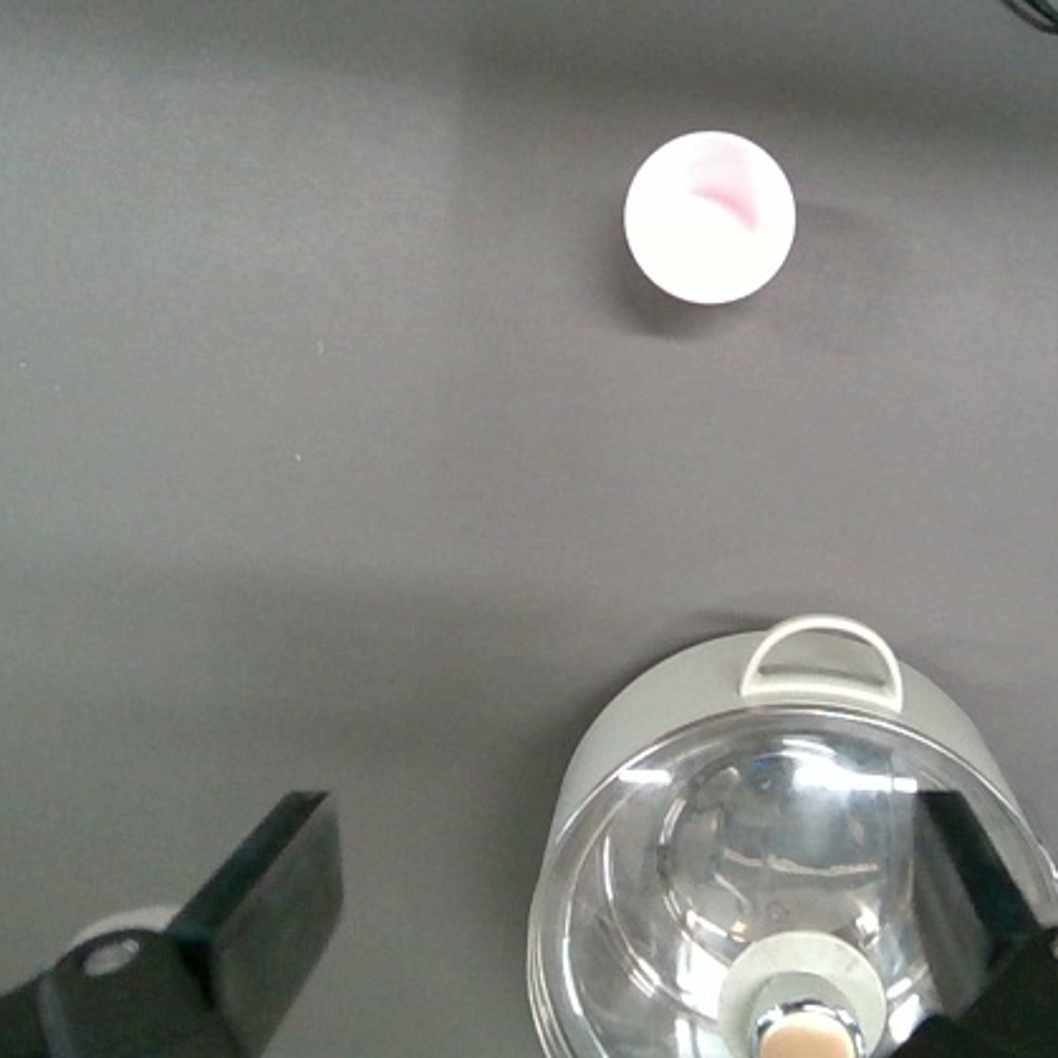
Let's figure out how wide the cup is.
8.0 centimetres
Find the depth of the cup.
49.6 centimetres
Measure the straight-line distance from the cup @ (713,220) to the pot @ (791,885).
36.1 centimetres
